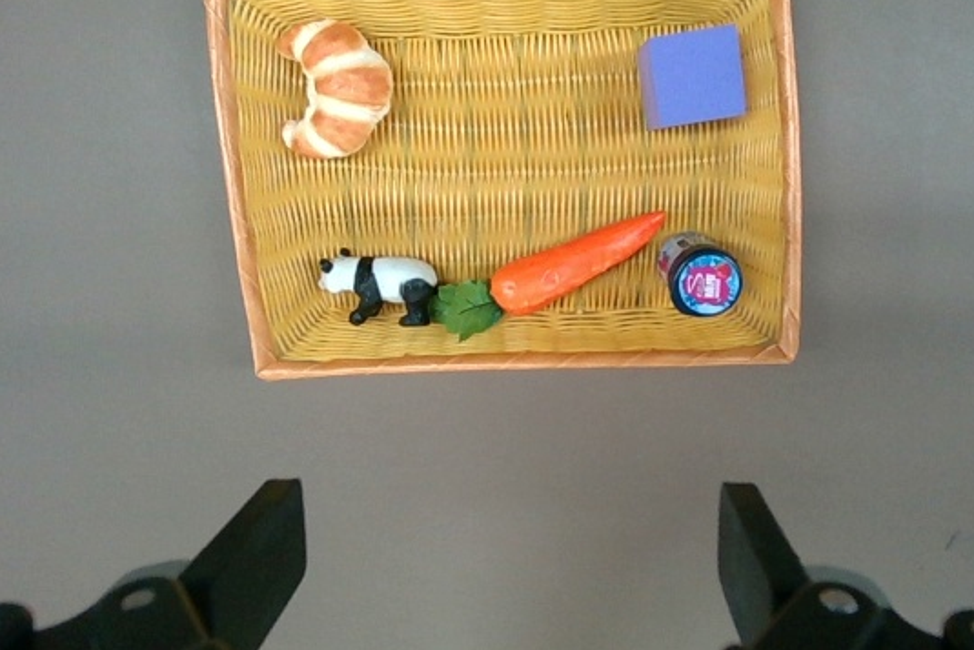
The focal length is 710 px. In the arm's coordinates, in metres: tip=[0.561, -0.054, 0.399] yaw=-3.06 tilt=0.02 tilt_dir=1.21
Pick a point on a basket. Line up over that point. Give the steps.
Basket: pixel (516, 144)
Spot straight below the gripper: (546, 290)
Gap right in the image ~ -0.022 m
Gap up in the image ~ 0.109 m
Image right, in the arm's axes = (cos(yaw), sin(yaw)) = (cos(-3.06), sin(-3.06)) = (-0.997, -0.082)
Image up, in the arm's axes = (-sin(yaw), cos(yaw)) = (0.082, -0.997)
Move = gap right * image right + gap up * image up = -0.022 * (-0.997, -0.082) + 0.109 * (0.082, -0.997) = (0.031, -0.107) m
Target = tip + move = (0.561, -0.054) + (0.031, -0.107) = (0.592, -0.161) m
Length of the move = sqrt(0.031**2 + (-0.107)**2) = 0.111 m
Lined up already (within 0.02 m)? 0.111 >= 0.02, so no
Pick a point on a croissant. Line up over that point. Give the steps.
Croissant: pixel (350, 75)
Spot straight below the gripper: (546, 290)
Gap right in the image ~ -0.134 m
Gap up in the image ~ 0.156 m
Image right, in the arm's axes = (cos(yaw), sin(yaw)) = (cos(-3.06), sin(-3.06)) = (-0.997, -0.082)
Image up, in the arm's axes = (-sin(yaw), cos(yaw)) = (0.082, -0.997)
Move = gap right * image right + gap up * image up = -0.134 * (-0.997, -0.082) + 0.156 * (0.082, -0.997) = (0.146, -0.145) m
Target = tip + move = (0.561, -0.054) + (0.146, -0.145) = (0.707, -0.199) m
Length of the move = sqrt(0.146**2 + (-0.145)**2) = 0.206 m
Lined up already (within 0.02 m)? 0.206 >= 0.02, so no
